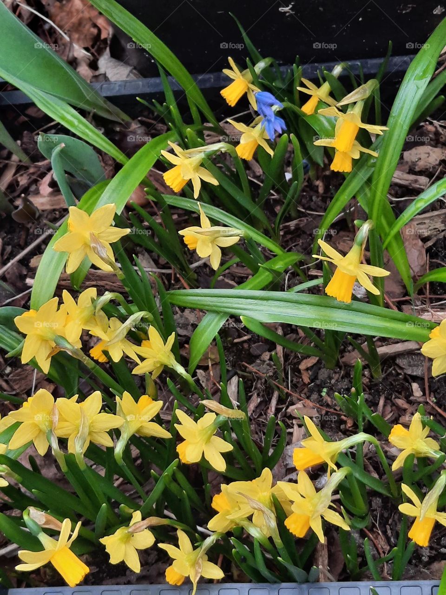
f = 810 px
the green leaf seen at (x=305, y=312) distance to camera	52.8 centimetres
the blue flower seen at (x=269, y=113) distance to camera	57.3 centimetres
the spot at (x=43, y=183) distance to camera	72.4 centimetres
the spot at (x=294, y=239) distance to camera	67.7 centimetres
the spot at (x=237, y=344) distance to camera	63.1 centimetres
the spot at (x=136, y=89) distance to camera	70.3 centimetres
